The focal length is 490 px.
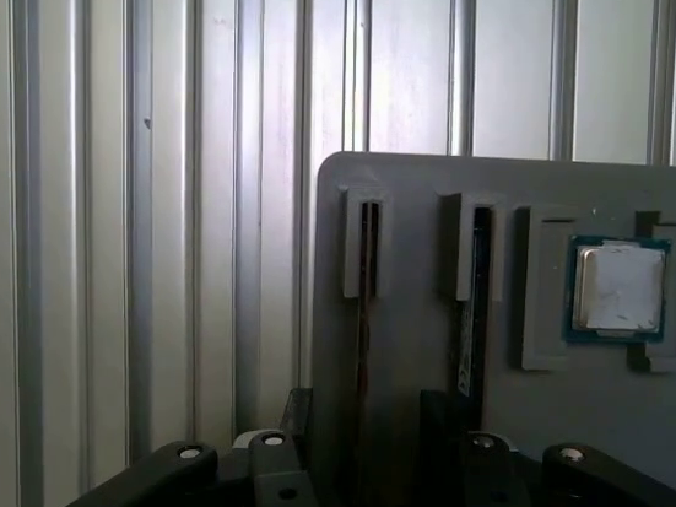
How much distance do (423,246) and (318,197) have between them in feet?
0.136

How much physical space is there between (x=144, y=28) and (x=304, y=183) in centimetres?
8.1

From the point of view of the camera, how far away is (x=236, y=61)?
176 millimetres

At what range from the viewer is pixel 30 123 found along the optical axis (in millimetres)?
173

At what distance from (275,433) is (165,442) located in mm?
86

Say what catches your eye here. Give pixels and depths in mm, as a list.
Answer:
- grey holder [420, 238]: 173 mm
- square silver processor chip [618, 287]: 167 mm
- darker ram stick [479, 311]: 158 mm

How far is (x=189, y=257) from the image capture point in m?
0.177

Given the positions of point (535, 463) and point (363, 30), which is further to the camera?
point (363, 30)

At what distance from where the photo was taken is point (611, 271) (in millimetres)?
167

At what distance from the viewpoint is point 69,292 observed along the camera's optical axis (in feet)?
0.576

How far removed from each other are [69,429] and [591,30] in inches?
9.70

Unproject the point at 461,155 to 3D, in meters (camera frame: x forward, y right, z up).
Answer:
(0.181, 0.046, 0.036)

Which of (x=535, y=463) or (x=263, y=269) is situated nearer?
(x=535, y=463)

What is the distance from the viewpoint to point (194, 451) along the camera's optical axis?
0.338ft

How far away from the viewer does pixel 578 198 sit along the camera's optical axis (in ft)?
0.579

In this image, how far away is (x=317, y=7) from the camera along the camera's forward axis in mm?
177

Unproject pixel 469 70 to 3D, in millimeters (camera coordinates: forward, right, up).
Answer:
(181, 49, 68)

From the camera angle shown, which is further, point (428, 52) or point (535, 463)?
point (428, 52)
